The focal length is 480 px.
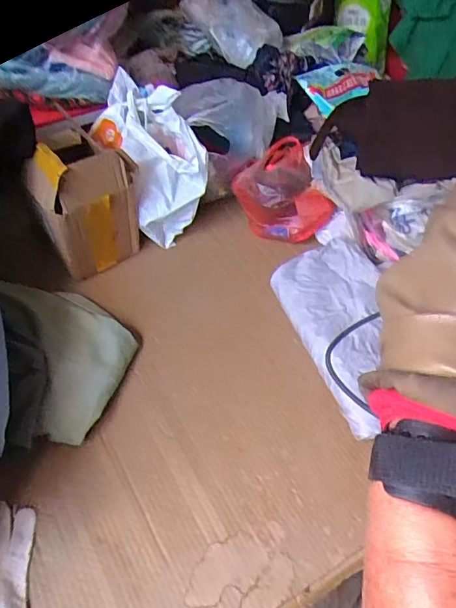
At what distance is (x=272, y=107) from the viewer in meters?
1.031

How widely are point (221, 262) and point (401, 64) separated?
43.38 inches

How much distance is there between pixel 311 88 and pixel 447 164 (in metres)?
0.409

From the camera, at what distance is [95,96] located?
992 millimetres

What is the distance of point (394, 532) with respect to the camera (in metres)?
0.207

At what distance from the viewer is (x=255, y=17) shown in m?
1.221

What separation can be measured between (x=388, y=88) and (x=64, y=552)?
0.924 m

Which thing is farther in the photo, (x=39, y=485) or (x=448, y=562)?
(x=39, y=485)

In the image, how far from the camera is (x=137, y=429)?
0.693 metres

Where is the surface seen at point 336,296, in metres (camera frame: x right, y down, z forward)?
(0.185, -0.013, 0.813)

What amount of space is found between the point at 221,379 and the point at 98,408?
196 mm

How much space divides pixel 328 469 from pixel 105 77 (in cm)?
86.1

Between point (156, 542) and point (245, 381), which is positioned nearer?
point (156, 542)

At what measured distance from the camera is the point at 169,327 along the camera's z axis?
832 mm

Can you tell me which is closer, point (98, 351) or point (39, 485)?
point (39, 485)

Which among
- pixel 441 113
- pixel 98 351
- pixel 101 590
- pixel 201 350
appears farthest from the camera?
pixel 441 113

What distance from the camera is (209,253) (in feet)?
3.091

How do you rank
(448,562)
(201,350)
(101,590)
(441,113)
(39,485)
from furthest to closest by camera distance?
(441,113) > (201,350) > (39,485) > (101,590) > (448,562)

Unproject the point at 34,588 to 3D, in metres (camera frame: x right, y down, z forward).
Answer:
(-0.234, 0.344, 0.575)

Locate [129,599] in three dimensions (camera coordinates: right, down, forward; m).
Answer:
(-0.119, 0.357, 0.575)

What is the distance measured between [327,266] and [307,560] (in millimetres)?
469

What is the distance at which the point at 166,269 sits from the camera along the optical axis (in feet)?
2.978

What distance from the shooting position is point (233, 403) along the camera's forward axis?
2.411ft
